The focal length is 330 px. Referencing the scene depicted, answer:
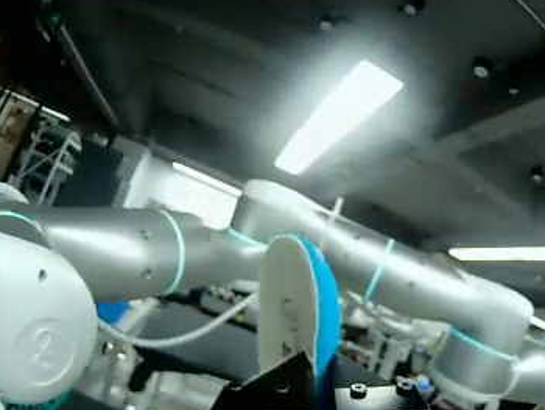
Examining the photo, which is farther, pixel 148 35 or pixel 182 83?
pixel 182 83

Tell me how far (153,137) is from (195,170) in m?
0.910

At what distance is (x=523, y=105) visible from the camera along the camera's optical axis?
158.5 centimetres

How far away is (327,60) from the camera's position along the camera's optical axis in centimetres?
240.4

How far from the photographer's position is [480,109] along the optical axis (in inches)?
78.10

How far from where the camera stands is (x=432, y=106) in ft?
7.672

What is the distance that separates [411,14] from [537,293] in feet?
16.170

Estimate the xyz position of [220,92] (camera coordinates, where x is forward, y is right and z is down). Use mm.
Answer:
(3379, -581, -1204)

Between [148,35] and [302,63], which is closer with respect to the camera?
[302,63]

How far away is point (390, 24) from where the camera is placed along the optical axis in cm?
185.4

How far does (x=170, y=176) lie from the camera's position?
477.7cm

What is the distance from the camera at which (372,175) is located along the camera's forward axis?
11.402 feet

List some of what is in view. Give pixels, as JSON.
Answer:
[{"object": "insole", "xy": [313, 339]}]

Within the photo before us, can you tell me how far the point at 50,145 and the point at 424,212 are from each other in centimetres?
466.8

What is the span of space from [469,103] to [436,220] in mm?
1985

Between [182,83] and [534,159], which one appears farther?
[182,83]

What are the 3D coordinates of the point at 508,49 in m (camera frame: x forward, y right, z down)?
(1.520, 1.430, -1.050)

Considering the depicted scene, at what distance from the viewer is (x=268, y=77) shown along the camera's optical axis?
9.397 ft
